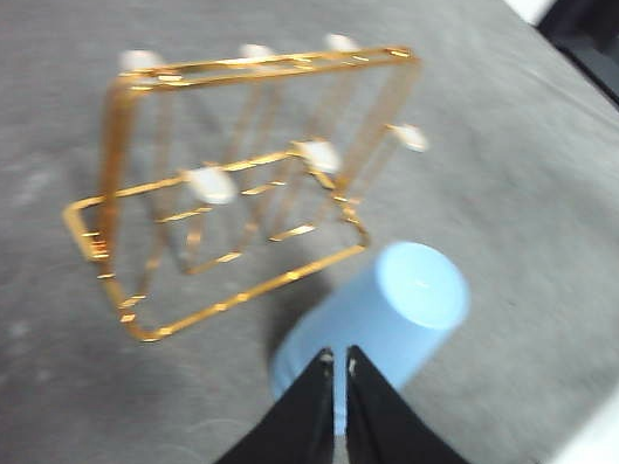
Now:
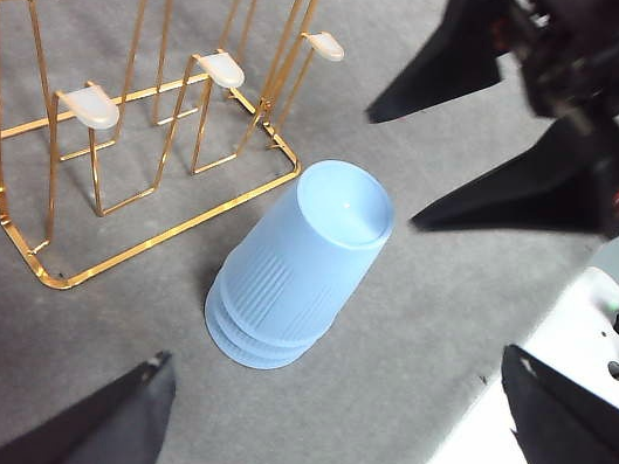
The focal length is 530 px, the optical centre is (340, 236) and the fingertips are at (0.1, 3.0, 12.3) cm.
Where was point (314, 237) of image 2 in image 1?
[389, 312]
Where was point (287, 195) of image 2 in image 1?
[366, 270]
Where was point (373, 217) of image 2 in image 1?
[447, 298]
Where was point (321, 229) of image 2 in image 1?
[398, 306]
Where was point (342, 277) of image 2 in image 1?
[411, 352]
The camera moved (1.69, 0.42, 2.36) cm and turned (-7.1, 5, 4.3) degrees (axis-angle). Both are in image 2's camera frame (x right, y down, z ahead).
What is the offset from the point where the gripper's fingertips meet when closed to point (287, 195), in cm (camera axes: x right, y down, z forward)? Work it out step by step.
In image 1: (366, 270)
Lens distortion: small
Corrected for the turn = (366, 270) rotated by (7.1, -5, -4.3) degrees = (320, 204)
Shift in x = 320 − 287 = 33 px
Pixels from centre = 320 − 340 = -20 px
Depth = (focal length × move right − pixels from centre × move ahead) / shift = (530 × 1.69 − (-20) × 2.36) / 33 = (895.7 − (-47.2)) / 33 = 942.9 / 33 = 28.6 cm
Right of the camera = (x − centre x) × depth / focal length = (287 − 340) × 28.6 / 530 = -2.9 cm
Down from the camera = (y − centre y) × depth / focal length = (195 − 236) × 28.6 / 530 = -2.2 cm
Offset = (right, down, depth) − fingertips = (-2.9, -2.2, 28.6) − (0.1, 3.0, 12.3) = (-3.0, -5.2, 16.3) cm
Between the fingers? no
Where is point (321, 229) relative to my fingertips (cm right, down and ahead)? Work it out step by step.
In image 1: (398, 306)
Lens distortion: small
Corrected for the turn = (398, 306) rotated by (7.1, -5, -4.3) degrees = (354, 237)
Shift in x = 354 − 321 = 33 px
Pixels from centre = 354 − 340 = 14 px
Depth = (focal length × move right − pixels from centre × move ahead) / shift = (530 × 1.69 − 14 × 2.36) / 33 = (895.7 − 33.04) / 33 = 862.66 / 33 = 26.1 cm
Right of the camera = (x − centre x) × depth / focal length = (321 − 340) × 26.1 / 530 = -0.9 cm
Down from the camera = (y − centre y) × depth / focal length = (229 − 236) × 26.1 / 530 = -0.3 cm
Offset = (right, down, depth) − fingertips = (-0.9, -0.3, 26.1) − (0.1, 3.0, 12.3) = (-1.0, -3.3, 13.8) cm
Between the fingers? no
